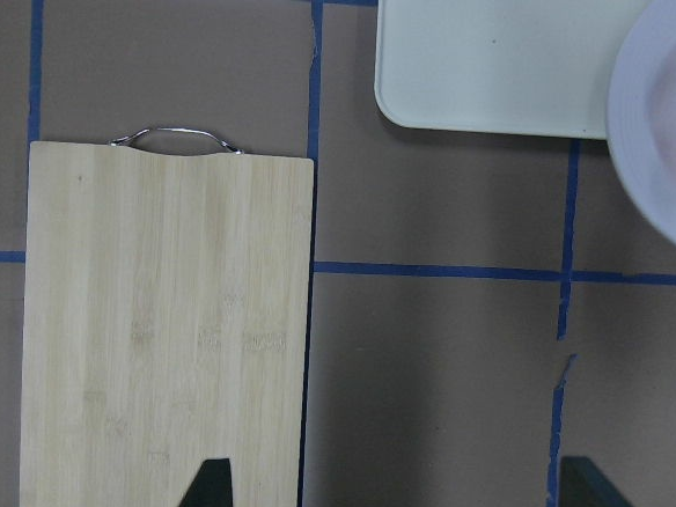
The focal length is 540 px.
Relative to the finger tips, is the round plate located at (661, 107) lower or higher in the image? higher
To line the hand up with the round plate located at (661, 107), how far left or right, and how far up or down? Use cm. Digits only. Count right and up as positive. (24.4, 16.9)
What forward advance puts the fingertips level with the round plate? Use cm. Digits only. 29.5
